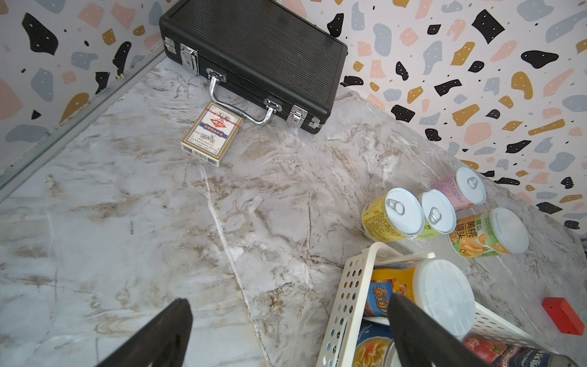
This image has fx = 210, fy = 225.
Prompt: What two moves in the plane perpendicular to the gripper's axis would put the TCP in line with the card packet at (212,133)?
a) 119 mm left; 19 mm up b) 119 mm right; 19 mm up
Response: a

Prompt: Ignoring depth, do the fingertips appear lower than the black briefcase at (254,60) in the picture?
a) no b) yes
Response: b

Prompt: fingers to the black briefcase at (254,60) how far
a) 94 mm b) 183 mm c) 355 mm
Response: c

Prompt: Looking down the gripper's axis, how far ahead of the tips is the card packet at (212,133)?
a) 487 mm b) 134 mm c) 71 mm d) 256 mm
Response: d

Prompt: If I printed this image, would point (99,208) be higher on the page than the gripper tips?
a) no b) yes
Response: b

